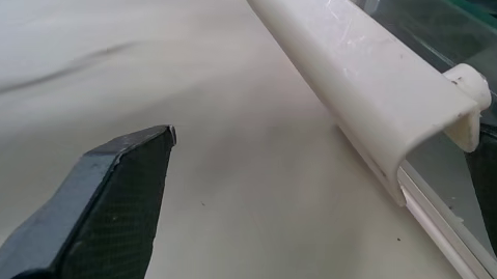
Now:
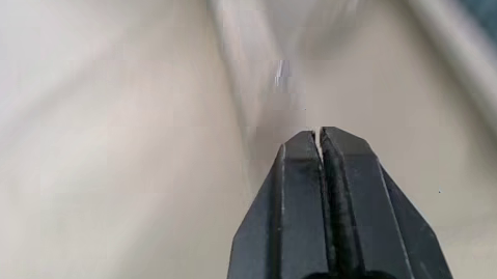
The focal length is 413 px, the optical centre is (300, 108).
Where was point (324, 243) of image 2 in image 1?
on the gripper
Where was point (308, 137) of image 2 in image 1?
on the gripper
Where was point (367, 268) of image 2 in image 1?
on the gripper
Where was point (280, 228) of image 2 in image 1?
on the gripper
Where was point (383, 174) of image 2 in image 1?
on the gripper
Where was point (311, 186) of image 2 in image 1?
on the gripper
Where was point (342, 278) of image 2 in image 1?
on the gripper
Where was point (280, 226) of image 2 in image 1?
on the gripper
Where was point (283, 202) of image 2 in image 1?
on the gripper
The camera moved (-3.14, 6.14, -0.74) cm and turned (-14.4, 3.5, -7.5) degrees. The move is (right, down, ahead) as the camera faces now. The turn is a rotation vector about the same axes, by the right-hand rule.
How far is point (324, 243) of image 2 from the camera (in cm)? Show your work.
Same point in image 1: it moves with the camera, so can't triangulate
Depth by eye ≈ 6.1 cm
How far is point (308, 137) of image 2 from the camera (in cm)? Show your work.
Same point in image 1: it moves with the camera, so can't triangulate
Depth by eye ≈ 8.8 cm
